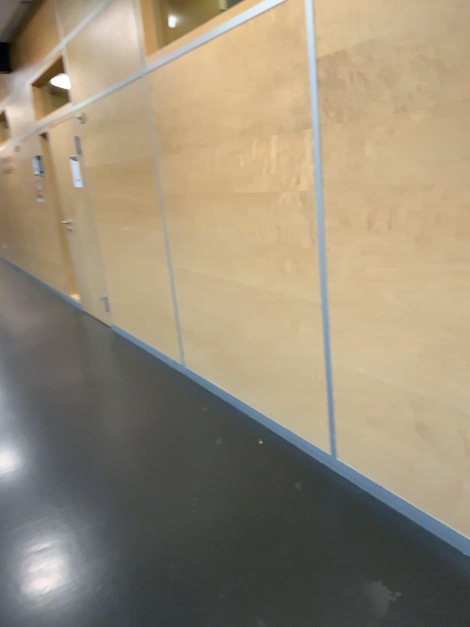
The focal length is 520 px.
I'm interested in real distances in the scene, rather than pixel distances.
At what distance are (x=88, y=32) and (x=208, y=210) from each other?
2109 millimetres

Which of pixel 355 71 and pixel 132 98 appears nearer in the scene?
pixel 355 71

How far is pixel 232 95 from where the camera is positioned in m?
2.53

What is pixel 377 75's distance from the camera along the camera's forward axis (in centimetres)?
176

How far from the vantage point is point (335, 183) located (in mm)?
2045

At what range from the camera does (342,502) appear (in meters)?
2.23

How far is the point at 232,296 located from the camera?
2953 mm

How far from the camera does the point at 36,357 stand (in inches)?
177

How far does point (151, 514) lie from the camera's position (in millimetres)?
2275

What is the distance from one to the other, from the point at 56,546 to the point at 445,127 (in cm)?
213

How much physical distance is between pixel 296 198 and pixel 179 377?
198 centimetres

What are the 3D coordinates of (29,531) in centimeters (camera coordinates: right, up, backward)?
(-88, -97, -224)

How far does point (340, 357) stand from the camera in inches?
89.1

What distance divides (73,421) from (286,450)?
1389 millimetres

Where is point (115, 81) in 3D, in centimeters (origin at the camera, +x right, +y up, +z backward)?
(-85, 161, -370)

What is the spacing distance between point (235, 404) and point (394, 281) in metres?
1.60

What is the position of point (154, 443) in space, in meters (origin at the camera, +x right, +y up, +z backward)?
(-0.44, -0.76, -2.89)

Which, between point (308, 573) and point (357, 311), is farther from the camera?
point (357, 311)

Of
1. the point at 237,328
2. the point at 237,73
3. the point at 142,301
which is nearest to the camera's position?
the point at 237,73

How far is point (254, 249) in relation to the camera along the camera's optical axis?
266 centimetres

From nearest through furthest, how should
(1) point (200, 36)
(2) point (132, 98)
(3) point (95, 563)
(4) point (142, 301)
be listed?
(3) point (95, 563) < (1) point (200, 36) < (2) point (132, 98) < (4) point (142, 301)

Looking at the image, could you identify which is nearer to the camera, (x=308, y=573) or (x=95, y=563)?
(x=308, y=573)

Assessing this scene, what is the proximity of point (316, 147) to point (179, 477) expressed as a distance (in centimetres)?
165
